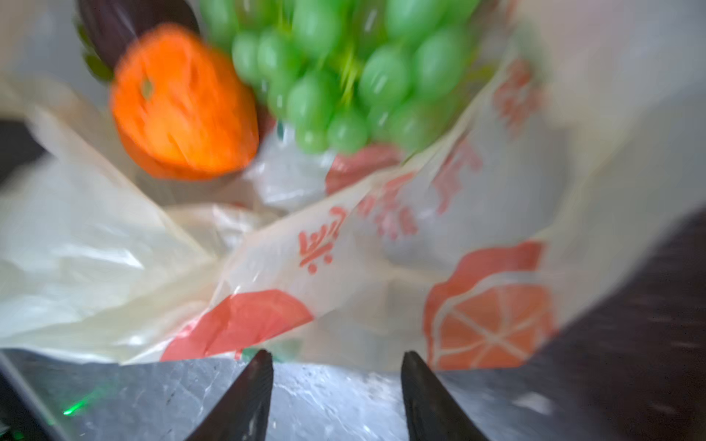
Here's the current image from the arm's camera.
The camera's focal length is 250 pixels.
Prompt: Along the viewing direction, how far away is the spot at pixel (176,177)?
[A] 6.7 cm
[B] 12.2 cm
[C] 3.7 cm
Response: [B] 12.2 cm

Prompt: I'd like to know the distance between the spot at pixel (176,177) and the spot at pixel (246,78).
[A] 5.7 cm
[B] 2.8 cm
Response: [A] 5.7 cm

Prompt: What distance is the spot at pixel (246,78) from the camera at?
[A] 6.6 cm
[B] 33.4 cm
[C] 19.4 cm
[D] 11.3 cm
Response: [D] 11.3 cm

